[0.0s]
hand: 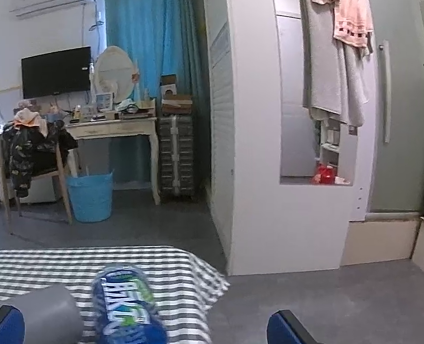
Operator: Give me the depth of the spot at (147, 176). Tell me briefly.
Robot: The depth is 2.70 meters.
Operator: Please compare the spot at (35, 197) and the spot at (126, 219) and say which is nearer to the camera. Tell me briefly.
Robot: Closer: the spot at (126, 219)
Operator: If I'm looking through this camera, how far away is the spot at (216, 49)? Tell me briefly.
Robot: Estimated at 1.63 meters.
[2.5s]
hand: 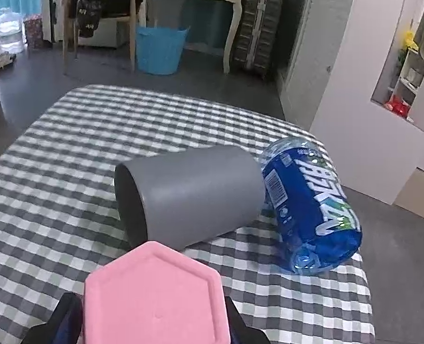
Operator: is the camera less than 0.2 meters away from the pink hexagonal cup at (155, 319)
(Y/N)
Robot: Y
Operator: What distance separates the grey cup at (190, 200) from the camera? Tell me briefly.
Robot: Maybe 0.19 meters.
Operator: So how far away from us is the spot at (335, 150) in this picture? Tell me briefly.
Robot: I'd say 1.24 meters.
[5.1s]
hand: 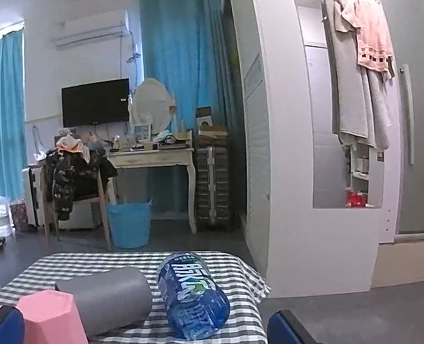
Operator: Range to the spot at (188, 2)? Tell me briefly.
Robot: It's about 2.72 meters away.
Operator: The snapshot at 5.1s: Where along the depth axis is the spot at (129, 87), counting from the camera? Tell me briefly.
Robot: The depth is 2.77 meters.
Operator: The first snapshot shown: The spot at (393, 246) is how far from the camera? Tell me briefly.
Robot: Its depth is about 1.46 meters.
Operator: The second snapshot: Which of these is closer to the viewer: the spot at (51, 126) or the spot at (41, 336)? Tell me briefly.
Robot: The spot at (41, 336), by the look of it.
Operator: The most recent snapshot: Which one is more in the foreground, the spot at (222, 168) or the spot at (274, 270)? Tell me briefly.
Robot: Closer: the spot at (274, 270)
